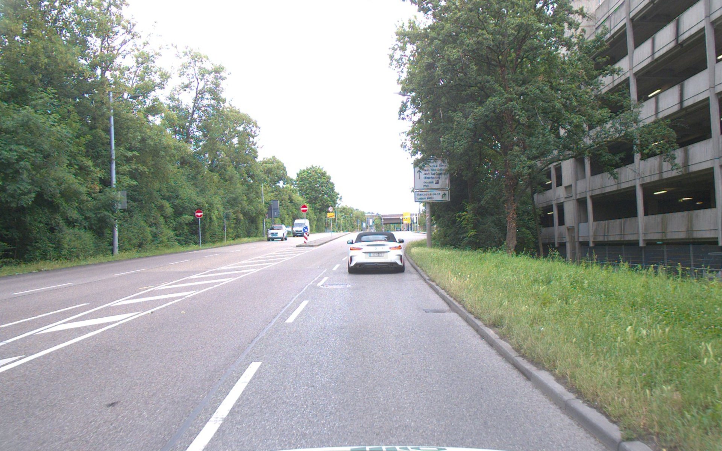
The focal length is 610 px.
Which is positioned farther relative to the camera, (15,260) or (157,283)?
(15,260)

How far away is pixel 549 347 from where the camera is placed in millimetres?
6308

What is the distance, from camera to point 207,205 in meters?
48.2

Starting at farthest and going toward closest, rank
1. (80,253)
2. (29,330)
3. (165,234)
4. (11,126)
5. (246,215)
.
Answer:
(246,215)
(165,234)
(80,253)
(11,126)
(29,330)

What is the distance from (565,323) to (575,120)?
57.1 feet

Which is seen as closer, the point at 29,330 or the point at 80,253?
the point at 29,330

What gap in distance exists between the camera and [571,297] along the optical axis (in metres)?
9.21

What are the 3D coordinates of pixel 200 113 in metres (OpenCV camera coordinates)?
(-15.49, -9.64, 56.54)

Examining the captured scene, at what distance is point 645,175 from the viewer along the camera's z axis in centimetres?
3216

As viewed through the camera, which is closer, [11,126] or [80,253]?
[11,126]

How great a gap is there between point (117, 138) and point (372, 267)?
966 inches

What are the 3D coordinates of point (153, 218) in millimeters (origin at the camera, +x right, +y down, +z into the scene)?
(-14228, -209, 40602)

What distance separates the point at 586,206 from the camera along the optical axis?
1685 inches

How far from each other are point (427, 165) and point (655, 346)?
89.8ft

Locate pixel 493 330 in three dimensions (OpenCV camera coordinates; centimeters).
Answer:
(171, 140, 821)

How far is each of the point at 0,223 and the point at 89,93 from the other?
7.33 meters

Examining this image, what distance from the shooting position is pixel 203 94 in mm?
55595

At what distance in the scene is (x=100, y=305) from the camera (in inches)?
487

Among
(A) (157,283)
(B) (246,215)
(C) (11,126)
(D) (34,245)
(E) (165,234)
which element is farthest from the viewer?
(B) (246,215)

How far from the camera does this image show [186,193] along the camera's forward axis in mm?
49430

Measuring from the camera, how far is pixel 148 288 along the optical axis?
16.2 m

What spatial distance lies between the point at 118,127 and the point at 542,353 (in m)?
33.2

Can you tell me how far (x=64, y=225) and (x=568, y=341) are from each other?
2780 cm
